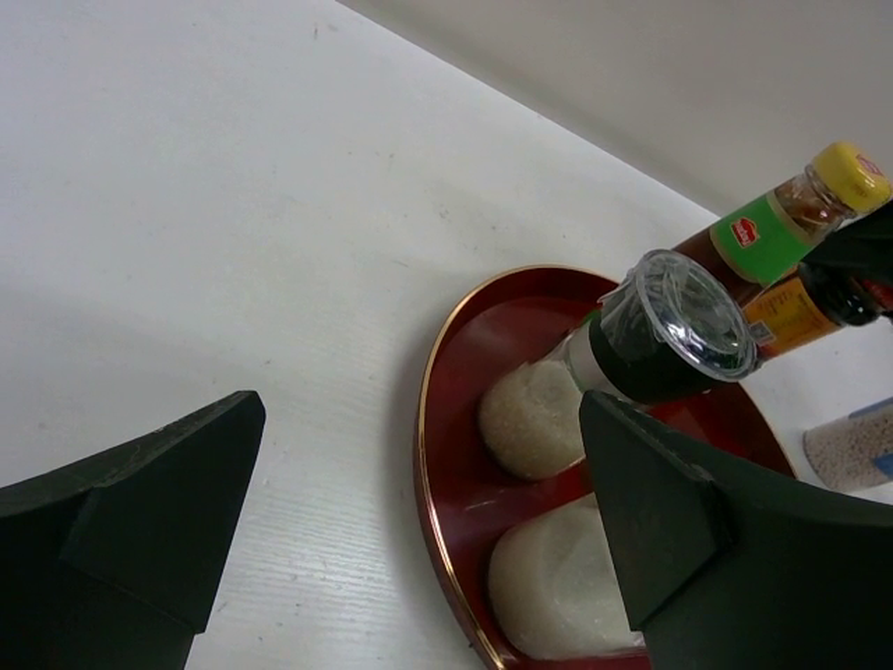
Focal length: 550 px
The axial distance from the jaws to the yellow-capped bottle at (782, 215) is five inches.
In this image, the yellow-capped bottle at (782, 215) sits on the gripper's right.
